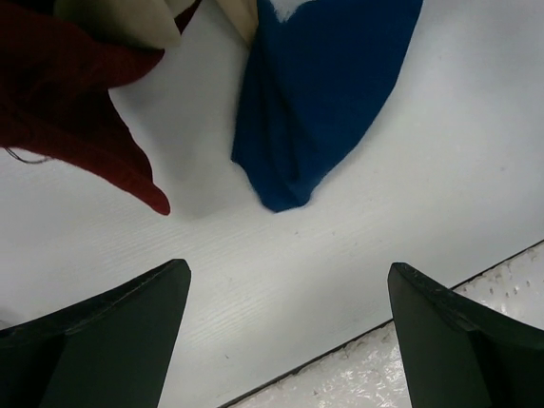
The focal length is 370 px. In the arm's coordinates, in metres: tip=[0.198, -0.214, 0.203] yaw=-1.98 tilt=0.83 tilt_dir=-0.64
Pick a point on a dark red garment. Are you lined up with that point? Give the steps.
Dark red garment: at (58, 73)
Spot straight below the gripper: (243, 229)
Error right in the picture ≈ -0.074 m
Error up in the picture ≈ 0.066 m
Picture right, in the arm's axes = (cos(yaw), sin(yaw)) = (cos(-1.98), sin(-1.98)) = (-0.398, -0.917)
Picture up, in the arm's axes = (-sin(yaw), cos(yaw)) = (0.917, -0.398)
Move = error right · picture right + error up · picture up = -0.074 · (-0.398, -0.917) + 0.066 · (0.917, -0.398) = (0.090, 0.042) m
Goal = tip + move = (0.198, -0.214) + (0.090, 0.042) = (0.288, -0.172) m
Length of the move = √(0.090² + 0.042²) = 0.099 m
Lined up (within 0.02 m)? 0.099 ≥ 0.02, so no
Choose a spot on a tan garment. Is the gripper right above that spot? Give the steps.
Tan garment: at (126, 18)
Spot straight below the gripper: (243, 229)
Error right in the picture ≈ -0.068 m
Error up in the picture ≈ 0.114 m
Picture right, in the arm's axes = (cos(yaw), sin(yaw)) = (cos(-1.98), sin(-1.98)) = (-0.398, -0.917)
Picture up, in the arm's axes = (-sin(yaw), cos(yaw)) = (0.917, -0.398)
Move = error right · picture right + error up · picture up = -0.068 · (-0.398, -0.917) + 0.114 · (0.917, -0.398) = (0.132, 0.017) m
Goal = tip + move = (0.198, -0.214) + (0.132, 0.017) = (0.330, -0.197) m
Length of the move = √(0.132² + 0.017²) = 0.133 m
Lined up (within 0.02 m)? 0.133 ≥ 0.02, so no
